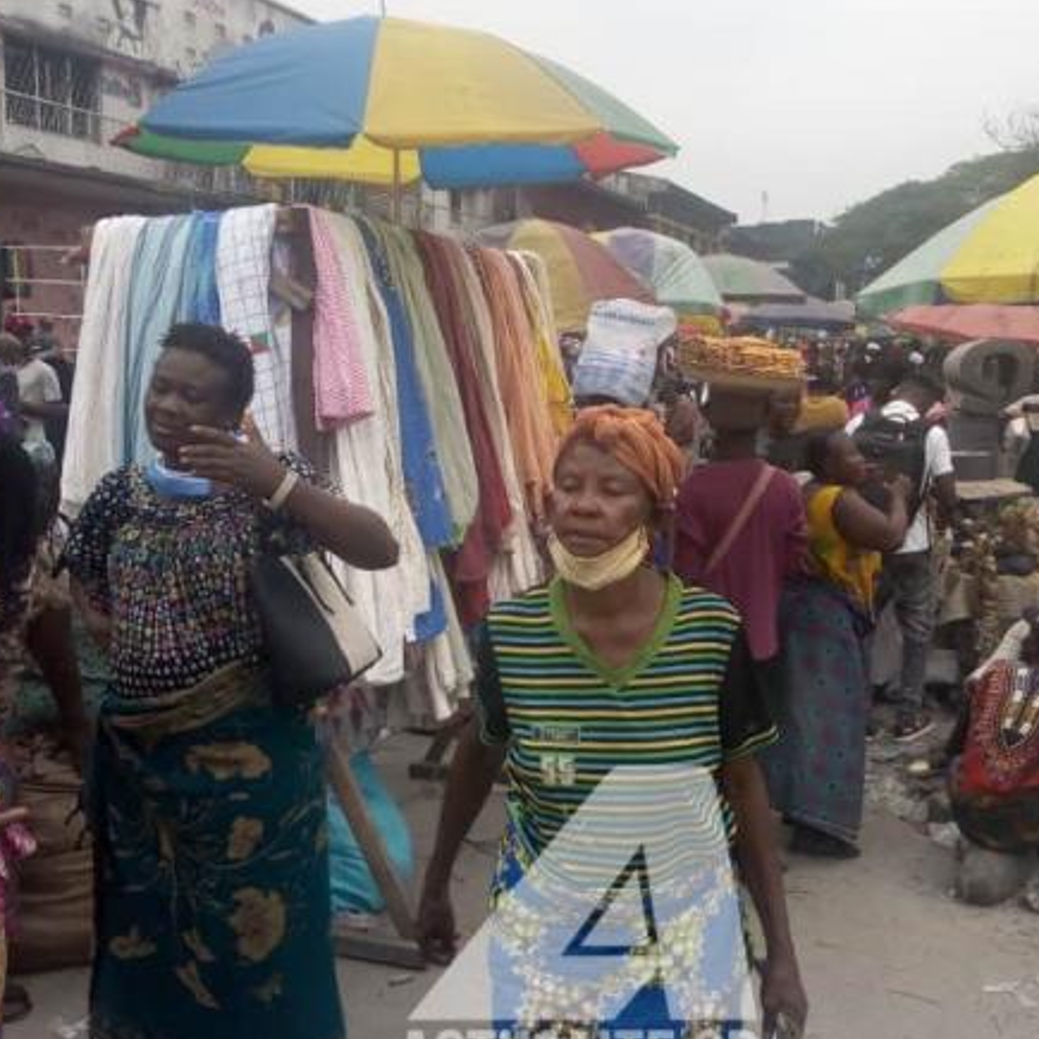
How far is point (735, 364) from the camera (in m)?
4.160
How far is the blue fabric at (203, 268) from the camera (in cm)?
368.5
